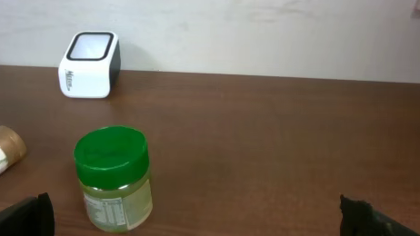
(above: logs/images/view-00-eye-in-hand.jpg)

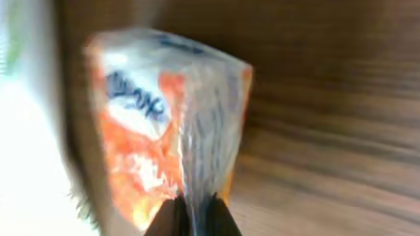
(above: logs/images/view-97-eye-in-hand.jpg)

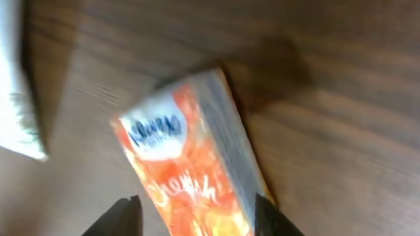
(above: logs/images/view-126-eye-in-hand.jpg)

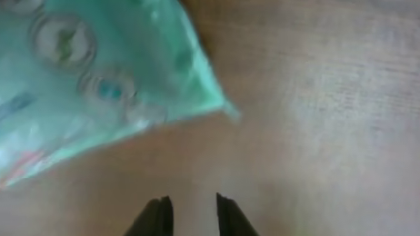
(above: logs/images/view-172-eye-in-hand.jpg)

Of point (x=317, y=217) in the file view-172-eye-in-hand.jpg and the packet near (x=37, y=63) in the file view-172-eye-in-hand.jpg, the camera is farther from point (x=317, y=217) in the file view-172-eye-in-hand.jpg.
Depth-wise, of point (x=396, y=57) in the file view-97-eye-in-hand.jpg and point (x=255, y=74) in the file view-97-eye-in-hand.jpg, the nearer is point (x=396, y=57) in the file view-97-eye-in-hand.jpg.
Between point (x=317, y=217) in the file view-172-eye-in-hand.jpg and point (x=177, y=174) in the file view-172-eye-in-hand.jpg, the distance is 9 centimeters.
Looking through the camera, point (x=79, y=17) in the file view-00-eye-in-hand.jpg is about 58 centimeters away.
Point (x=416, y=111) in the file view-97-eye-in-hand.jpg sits 7 centimeters from the camera.
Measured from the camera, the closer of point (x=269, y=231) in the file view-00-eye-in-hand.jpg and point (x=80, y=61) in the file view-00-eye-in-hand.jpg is point (x=269, y=231) in the file view-00-eye-in-hand.jpg.
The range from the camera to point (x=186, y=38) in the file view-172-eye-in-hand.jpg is 9 centimeters.
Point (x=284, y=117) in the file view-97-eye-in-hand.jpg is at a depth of 9 centimeters.
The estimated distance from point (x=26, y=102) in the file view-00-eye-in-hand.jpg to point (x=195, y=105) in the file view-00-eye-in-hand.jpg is 30 centimeters.
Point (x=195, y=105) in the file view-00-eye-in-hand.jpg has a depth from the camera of 51 centimeters.
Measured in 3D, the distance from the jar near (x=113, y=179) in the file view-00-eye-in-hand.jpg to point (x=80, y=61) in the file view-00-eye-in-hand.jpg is 33 centimeters.
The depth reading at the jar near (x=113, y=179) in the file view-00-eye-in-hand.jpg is 24 centimeters.
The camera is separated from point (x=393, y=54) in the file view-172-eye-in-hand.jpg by 10 centimeters.
